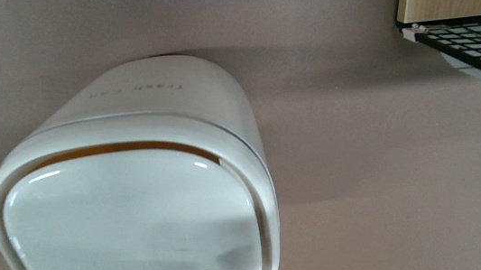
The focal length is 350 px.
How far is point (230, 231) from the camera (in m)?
0.157
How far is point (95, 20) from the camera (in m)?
0.237
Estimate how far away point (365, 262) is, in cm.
37.2
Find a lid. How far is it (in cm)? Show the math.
Location: (114, 231)
Edge pixels: (18, 255), (258, 223)
Size in pixels = sqrt((258 - 18)**2 + (255 - 223)**2) = 242 px
Physical size ~ 11.3 cm
Depth = focal length * physical size / size in pixels = 350 * 11.3 / 242 = 16.3 cm
